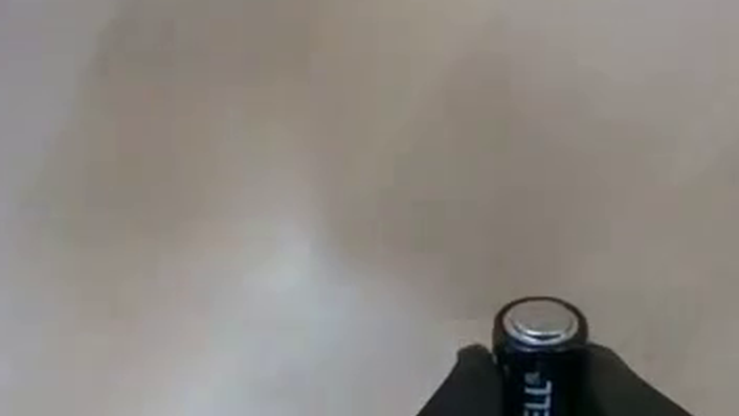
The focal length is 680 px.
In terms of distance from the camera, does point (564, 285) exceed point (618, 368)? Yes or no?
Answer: yes
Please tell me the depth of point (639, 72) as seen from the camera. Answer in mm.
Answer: Approximately 113 millimetres.
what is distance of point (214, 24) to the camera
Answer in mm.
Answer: Somewhere near 116 millimetres.
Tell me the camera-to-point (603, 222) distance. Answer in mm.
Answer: Looks like 121 millimetres.
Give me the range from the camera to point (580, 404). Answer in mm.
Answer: Roughly 87 millimetres from the viewpoint.
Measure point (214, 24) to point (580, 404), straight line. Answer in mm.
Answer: Somewhere around 82 millimetres.
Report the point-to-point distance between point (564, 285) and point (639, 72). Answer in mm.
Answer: Looks like 41 millimetres.
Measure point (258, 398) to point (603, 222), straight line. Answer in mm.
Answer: Somewhere around 75 millimetres.
